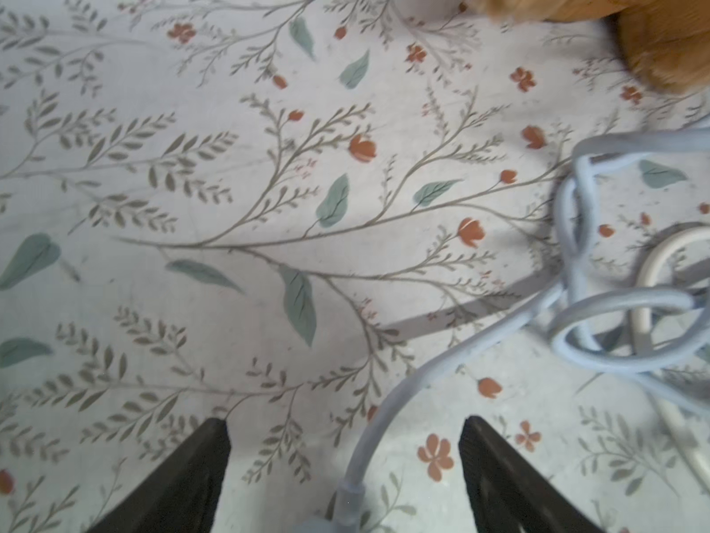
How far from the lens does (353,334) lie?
139 millimetres

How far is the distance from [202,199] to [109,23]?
0.393 ft

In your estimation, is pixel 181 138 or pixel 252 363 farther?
pixel 181 138

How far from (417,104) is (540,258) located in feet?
0.337

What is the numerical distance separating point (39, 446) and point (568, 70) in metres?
0.321

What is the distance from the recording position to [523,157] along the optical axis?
0.165 meters

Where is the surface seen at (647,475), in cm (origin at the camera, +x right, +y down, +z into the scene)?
(12.9, 8.6, 13.4)

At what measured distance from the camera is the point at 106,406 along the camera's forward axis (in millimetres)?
126

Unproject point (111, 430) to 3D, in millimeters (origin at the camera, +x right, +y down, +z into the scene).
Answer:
(-102, 65, 124)

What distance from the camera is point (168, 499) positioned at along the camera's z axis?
0.065 m

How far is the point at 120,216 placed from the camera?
144 mm

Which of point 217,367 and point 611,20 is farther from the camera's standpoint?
point 611,20

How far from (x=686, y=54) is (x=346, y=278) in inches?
8.99

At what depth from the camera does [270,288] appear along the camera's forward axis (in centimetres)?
14.1

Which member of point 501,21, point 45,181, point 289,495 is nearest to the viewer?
point 289,495

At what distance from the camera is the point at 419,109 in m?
0.168

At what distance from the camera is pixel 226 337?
13.5 centimetres
